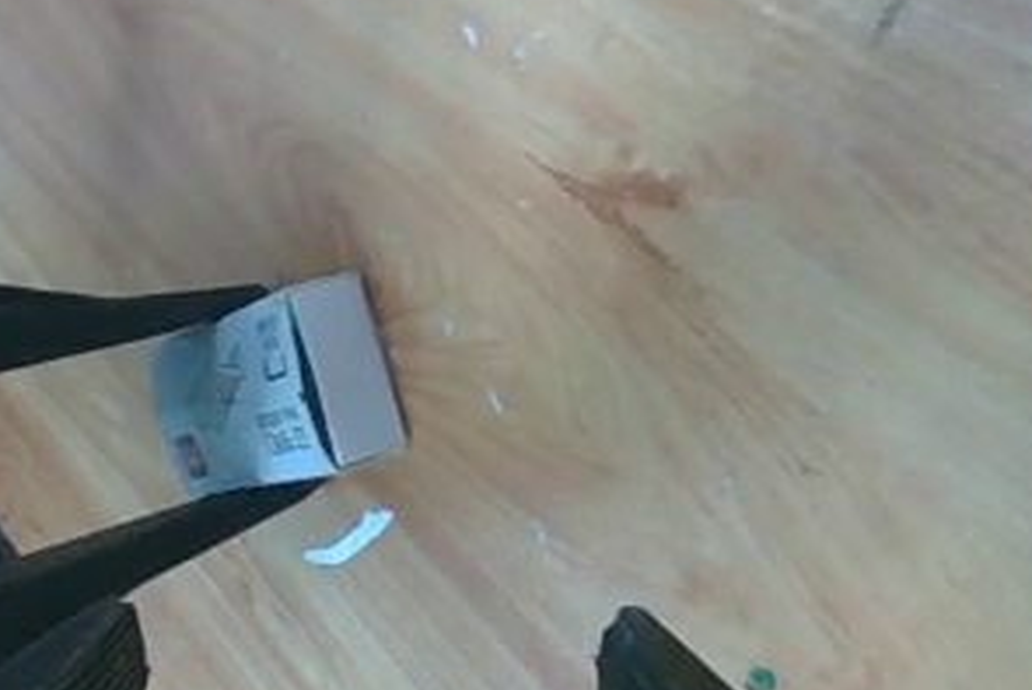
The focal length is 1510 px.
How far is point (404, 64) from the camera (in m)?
0.228
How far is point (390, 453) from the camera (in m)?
0.253
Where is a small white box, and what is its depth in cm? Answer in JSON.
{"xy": [271, 380], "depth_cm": 25.0}
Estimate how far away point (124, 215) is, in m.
0.313
